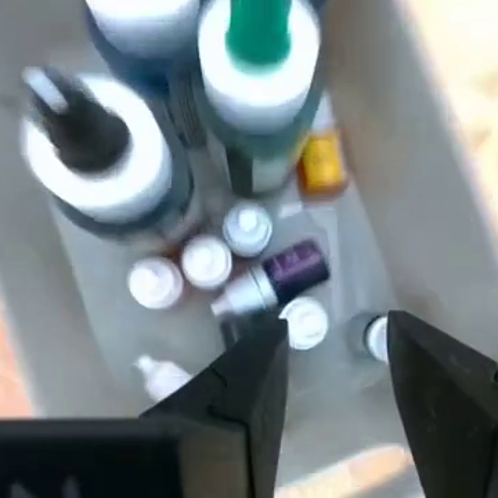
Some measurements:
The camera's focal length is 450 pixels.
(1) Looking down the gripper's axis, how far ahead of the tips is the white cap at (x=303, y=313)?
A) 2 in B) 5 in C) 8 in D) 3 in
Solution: A) 2 in
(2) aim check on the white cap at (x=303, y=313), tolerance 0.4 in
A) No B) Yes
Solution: A) No
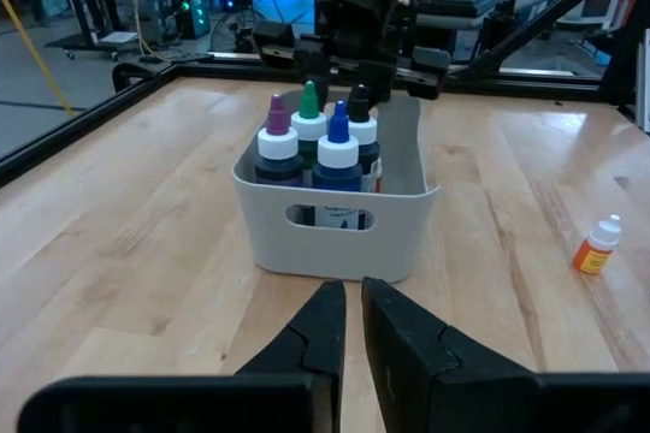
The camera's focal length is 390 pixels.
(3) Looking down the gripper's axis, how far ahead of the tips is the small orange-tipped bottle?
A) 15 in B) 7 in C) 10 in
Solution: B) 7 in
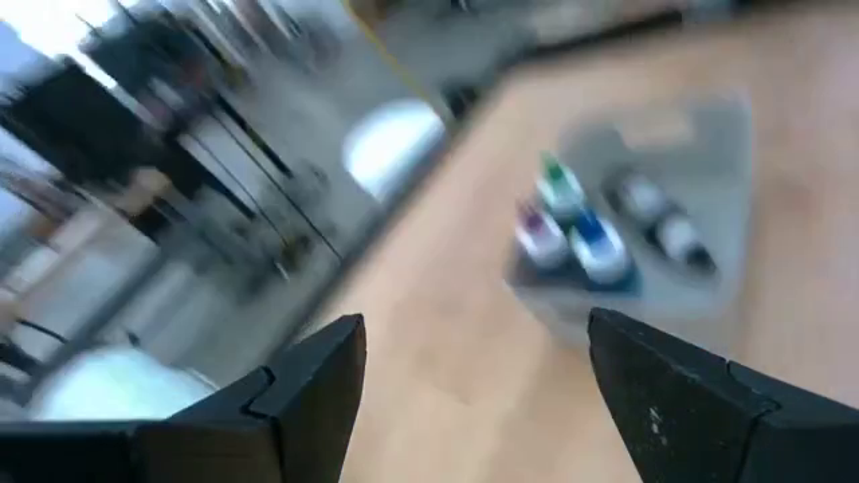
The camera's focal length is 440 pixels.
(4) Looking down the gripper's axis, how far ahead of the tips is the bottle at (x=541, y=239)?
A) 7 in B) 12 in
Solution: A) 7 in
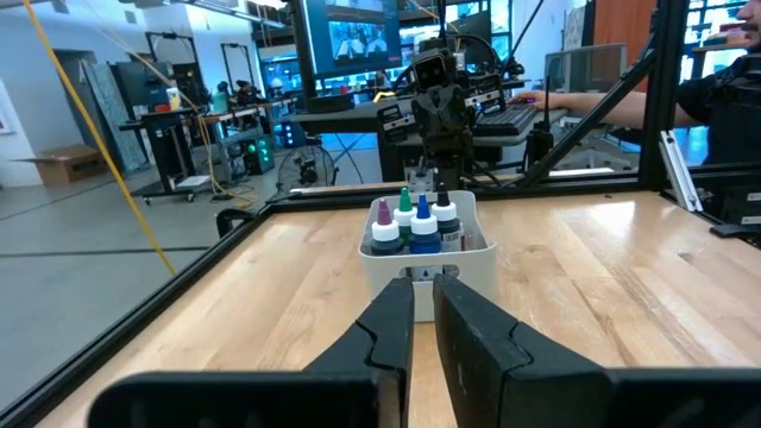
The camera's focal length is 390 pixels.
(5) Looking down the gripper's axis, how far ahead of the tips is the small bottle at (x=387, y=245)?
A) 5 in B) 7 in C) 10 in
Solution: C) 10 in
